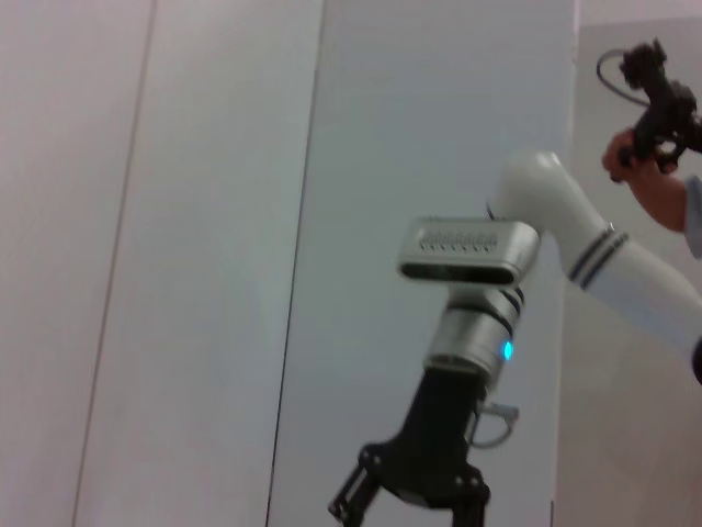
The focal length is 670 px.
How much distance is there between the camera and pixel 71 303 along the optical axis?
581 millimetres

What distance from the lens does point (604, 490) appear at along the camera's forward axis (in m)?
1.80

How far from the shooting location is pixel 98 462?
0.62 meters

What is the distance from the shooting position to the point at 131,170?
650mm

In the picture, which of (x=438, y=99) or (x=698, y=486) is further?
(x=698, y=486)

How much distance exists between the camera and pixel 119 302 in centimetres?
63.9

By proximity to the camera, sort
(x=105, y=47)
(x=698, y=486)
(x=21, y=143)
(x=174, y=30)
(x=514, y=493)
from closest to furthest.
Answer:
1. (x=21, y=143)
2. (x=105, y=47)
3. (x=174, y=30)
4. (x=514, y=493)
5. (x=698, y=486)

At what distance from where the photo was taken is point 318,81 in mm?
1057

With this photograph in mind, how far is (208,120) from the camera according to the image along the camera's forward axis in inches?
30.60

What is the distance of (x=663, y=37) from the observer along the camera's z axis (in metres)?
1.91

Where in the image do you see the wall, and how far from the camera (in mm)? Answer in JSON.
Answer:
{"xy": [197, 254], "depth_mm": 763}

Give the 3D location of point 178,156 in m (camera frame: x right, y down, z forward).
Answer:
(-0.178, -0.119, 0.722)

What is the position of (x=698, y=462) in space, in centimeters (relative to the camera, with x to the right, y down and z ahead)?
(92.7, 51.3, 176.4)

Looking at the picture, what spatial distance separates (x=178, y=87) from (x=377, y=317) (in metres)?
0.43

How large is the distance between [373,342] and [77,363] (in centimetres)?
47.1

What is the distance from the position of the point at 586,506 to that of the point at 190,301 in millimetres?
1464

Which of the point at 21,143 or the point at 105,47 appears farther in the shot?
the point at 105,47

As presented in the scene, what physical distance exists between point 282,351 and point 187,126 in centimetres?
38.2
